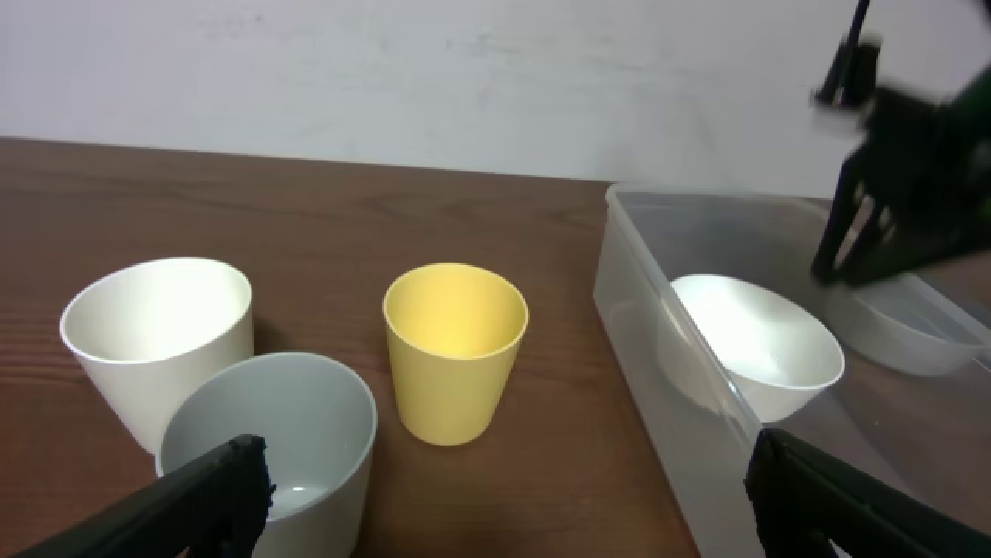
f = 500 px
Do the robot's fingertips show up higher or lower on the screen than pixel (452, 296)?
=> lower
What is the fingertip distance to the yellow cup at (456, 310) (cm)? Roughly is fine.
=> 21
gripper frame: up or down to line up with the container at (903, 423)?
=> down
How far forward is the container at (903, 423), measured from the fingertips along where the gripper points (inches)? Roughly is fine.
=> 8
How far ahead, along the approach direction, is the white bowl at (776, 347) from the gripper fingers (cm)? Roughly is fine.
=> 23
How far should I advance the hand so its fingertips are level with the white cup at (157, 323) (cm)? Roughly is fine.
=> 16
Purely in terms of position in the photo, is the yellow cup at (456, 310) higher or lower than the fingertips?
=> higher
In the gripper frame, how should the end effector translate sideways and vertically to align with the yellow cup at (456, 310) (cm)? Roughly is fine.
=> 3 left, then 8 down
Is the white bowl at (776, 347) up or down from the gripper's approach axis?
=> down
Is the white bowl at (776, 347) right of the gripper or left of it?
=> right
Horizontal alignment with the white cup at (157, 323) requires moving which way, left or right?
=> left
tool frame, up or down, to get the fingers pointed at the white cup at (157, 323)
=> down
